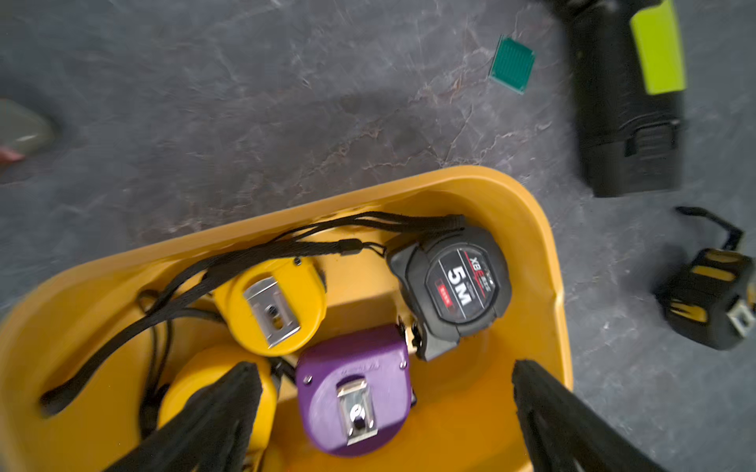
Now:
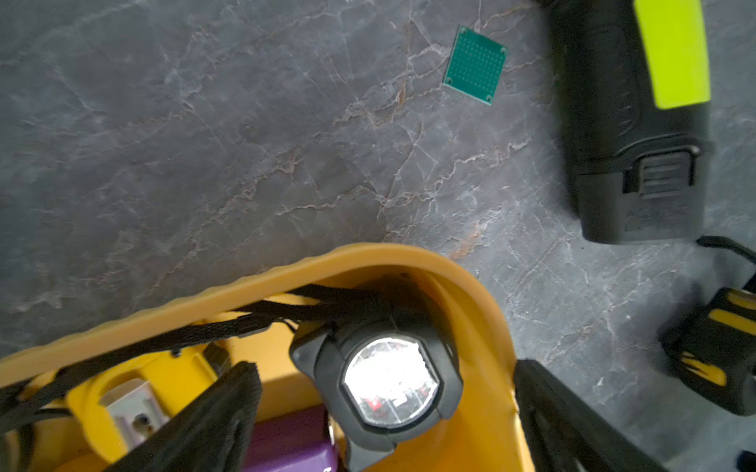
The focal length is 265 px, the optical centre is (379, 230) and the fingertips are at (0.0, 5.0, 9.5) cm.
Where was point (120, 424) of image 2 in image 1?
[257, 313]
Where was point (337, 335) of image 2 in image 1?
[423, 245]
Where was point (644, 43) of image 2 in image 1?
[638, 49]
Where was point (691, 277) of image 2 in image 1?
[677, 242]
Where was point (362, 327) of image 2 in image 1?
[443, 239]
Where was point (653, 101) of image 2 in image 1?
[644, 88]
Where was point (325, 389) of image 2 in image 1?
[414, 286]
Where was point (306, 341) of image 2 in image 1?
[400, 250]
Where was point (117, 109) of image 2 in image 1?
[255, 82]
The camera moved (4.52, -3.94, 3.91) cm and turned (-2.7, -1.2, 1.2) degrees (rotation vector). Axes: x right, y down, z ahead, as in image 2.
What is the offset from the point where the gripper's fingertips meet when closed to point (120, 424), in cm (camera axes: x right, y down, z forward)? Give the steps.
In image 1: (257, 313)
Lens distortion: small
Without the rotation = (257, 313) rotated by (2.7, 1.2, -1.2) degrees = (267, 301)
Shift in x = 267 − 120 = 147 px
Pixels from centre = 267 − 379 = -112 px
Depth = (focal length × move right − pixels from centre × move ahead) / shift = (265 × 4.52 − (-112) × 3.91) / 147 = (1197.8 − (-437.92)) / 147 = 1635.72 / 147 = 11.1 cm
Right of the camera ≈ -10.9 cm
Down from the camera ≈ 7.6 cm
Offset = (right, down, depth) − fingertips = (-10.9, 7.6, 11.1) − (0.0, 5.0, 9.5) = (-10.9, 2.6, 1.6) cm
Is that point where the fingertips would close? no
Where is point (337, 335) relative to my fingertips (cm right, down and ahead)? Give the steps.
In image 1: (423, 245)
Lens distortion: small
Without the rotation = (423, 245) rotated by (2.7, 1.2, -1.2) degrees = (429, 232)
Shift in y = 232 − 335 = -103 px
Pixels from centre = 232 − 230 = 2 px
Depth = (focal length × move down − pixels from centre × move ahead) / shift = (265 × (-3.94) − 2 × 3.91) / (-103) = (-1044.1 − 7.82) / (-103) = -1051.92 / (-103) = 10.2 cm
Right of the camera ≈ -1.6 cm
Down from the camera ≈ 3.8 cm
Offset = (right, down, depth) − fingertips = (-1.6, 3.8, 10.2) − (0.0, 5.0, 9.5) = (-1.6, -1.2, 0.7) cm
Is that point where the fingertips would close? maybe
